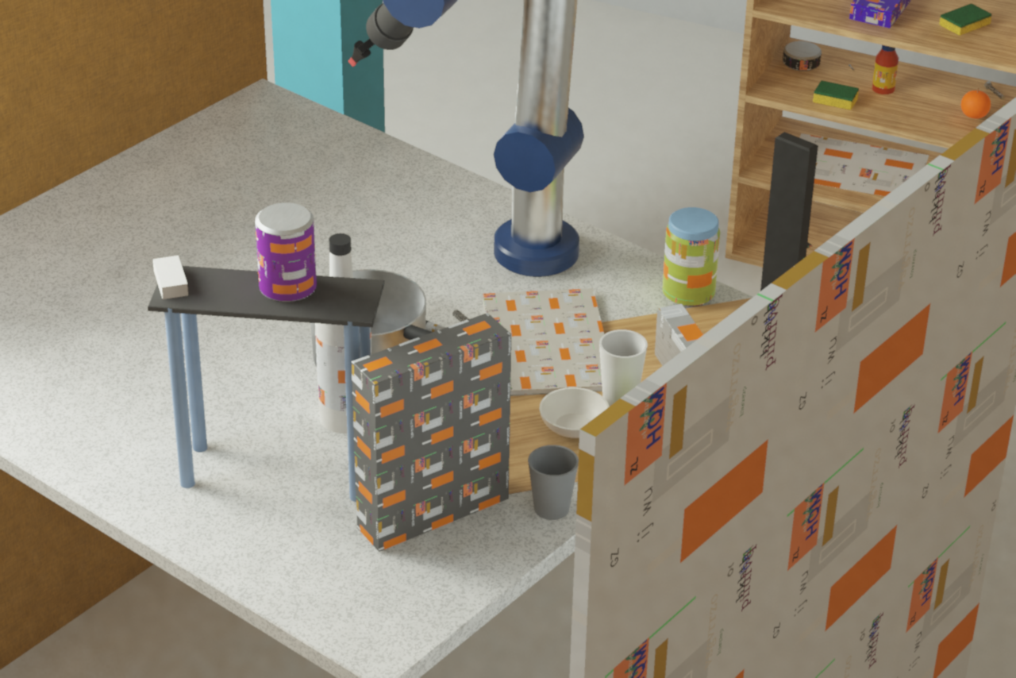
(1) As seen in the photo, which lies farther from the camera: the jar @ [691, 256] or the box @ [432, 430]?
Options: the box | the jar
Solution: the jar
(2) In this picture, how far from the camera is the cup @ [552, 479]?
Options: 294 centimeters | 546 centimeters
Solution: 294 centimeters
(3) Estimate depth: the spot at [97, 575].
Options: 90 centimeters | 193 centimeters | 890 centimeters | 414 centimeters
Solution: 414 centimeters
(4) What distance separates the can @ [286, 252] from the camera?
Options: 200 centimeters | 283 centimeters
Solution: 283 centimeters
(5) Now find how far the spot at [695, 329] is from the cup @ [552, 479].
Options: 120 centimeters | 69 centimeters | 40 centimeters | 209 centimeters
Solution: 40 centimeters
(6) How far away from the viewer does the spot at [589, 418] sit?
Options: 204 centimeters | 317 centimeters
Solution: 317 centimeters
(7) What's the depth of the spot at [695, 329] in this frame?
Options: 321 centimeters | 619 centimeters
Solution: 321 centimeters
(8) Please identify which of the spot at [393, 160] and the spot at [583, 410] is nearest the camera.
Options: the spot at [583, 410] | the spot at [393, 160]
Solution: the spot at [583, 410]
